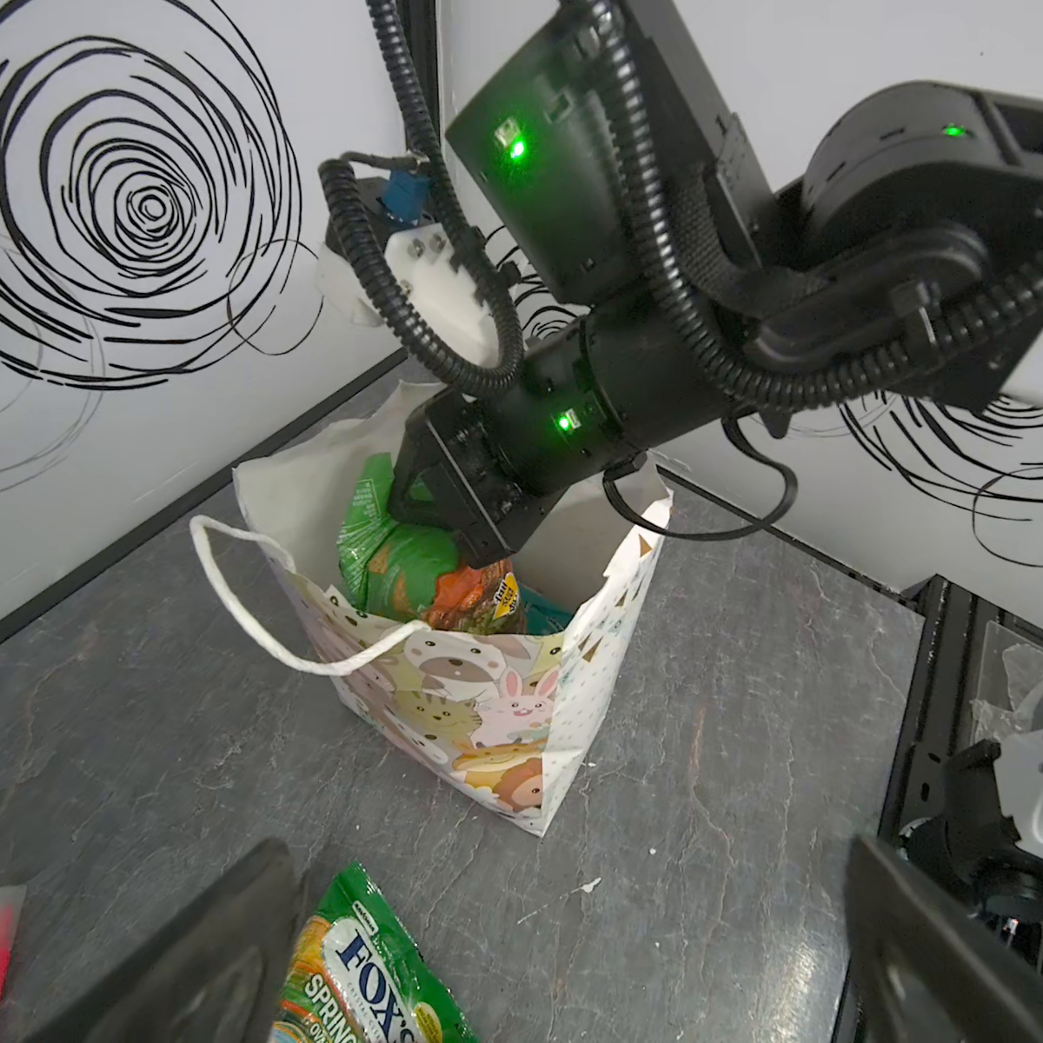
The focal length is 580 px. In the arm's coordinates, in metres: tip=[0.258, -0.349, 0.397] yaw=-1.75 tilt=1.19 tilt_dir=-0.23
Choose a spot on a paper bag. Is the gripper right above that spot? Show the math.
Paper bag: pixel (466, 712)
Spot straight below the gripper: (500, 1017)
Error right in the picture ≈ -0.033 m
Error up in the picture ≈ 0.113 m
Picture right, in the arm's axes = (cos(yaw), sin(yaw)) = (cos(-1.75), sin(-1.75)) = (-0.178, -0.984)
Picture up, in the arm's axes = (-sin(yaw), cos(yaw)) = (0.984, -0.178)
Move = error right · picture right + error up · picture up = -0.033 · (-0.178, -0.984) + 0.113 · (0.984, -0.178) = (0.117, 0.012) m
Target = tip + move = (0.258, -0.349) + (0.117, 0.012) = (0.375, -0.337) m
Distance to move = √(0.117² + 0.012²) = 0.118 m
Lined up (within 0.02 m)? 0.118 ≥ 0.02, so no
